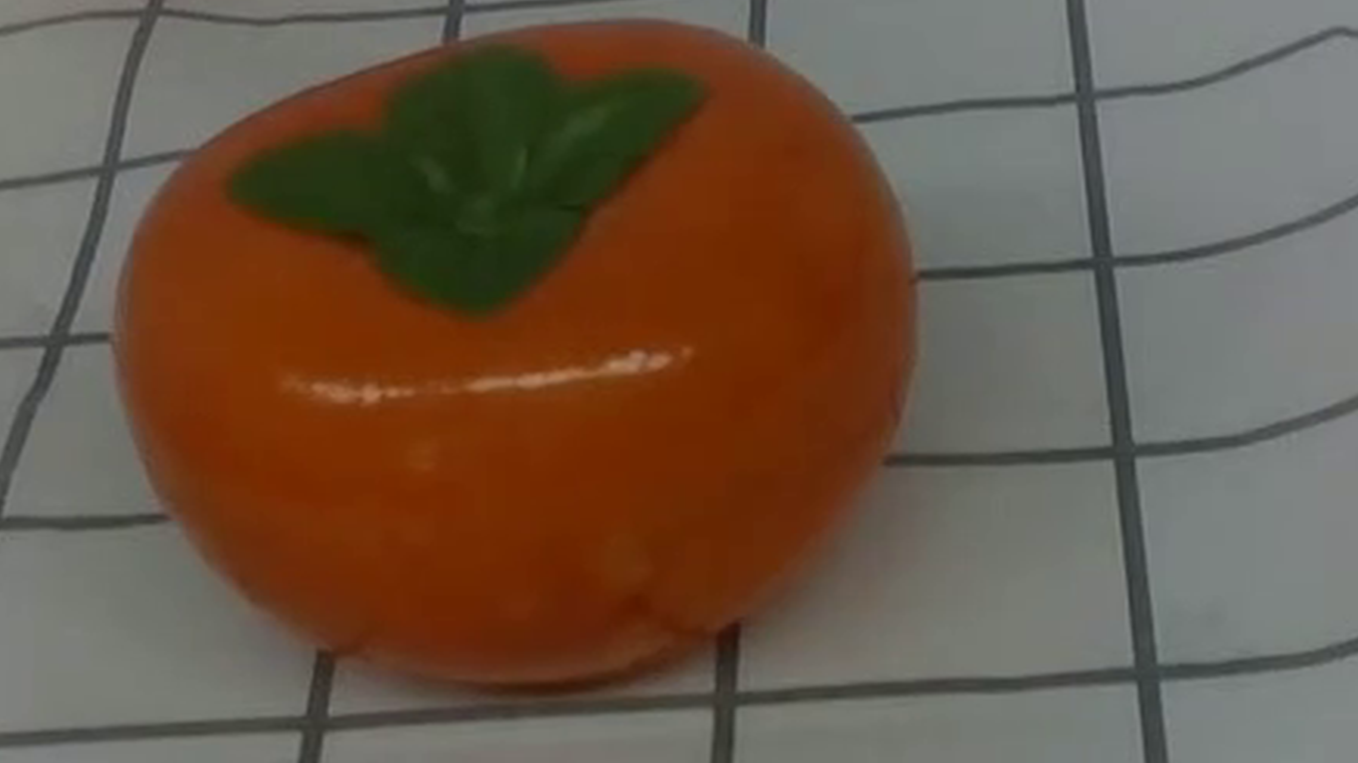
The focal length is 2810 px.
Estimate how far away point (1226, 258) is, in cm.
36.5
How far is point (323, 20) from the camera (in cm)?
43.9
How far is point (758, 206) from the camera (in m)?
0.291
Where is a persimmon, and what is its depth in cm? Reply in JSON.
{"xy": [519, 277], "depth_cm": 28.4}
